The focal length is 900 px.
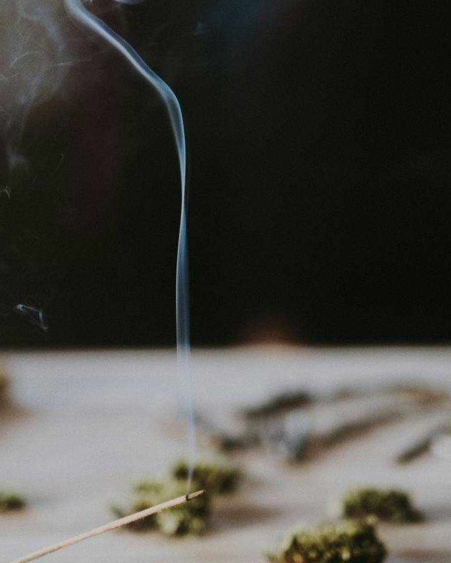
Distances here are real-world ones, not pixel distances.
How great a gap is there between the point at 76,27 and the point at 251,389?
56cm

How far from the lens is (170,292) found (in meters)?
1.35

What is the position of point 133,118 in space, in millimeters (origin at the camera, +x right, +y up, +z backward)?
(-132, 235, -1289)

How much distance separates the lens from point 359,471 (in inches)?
39.8

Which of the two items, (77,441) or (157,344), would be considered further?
(157,344)

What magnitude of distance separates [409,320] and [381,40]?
0.43 metres

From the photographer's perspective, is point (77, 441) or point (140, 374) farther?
point (140, 374)

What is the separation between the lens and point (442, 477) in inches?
38.9

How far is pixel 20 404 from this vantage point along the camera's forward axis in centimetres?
119

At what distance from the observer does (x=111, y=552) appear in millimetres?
787

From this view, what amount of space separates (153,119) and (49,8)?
0.97ft

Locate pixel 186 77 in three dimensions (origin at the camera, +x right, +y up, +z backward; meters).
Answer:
(-0.06, 0.30, -1.29)

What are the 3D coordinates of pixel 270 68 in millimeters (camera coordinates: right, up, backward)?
(66, 314, -1311)

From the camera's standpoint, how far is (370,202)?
1374 millimetres

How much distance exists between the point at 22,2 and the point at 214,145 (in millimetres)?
337

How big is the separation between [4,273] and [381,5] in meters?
0.67

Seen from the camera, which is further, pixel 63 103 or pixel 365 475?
pixel 63 103

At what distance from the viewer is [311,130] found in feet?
4.40

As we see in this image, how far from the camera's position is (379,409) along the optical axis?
1.14 meters

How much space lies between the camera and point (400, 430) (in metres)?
1.12

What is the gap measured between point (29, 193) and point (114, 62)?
0.22 meters
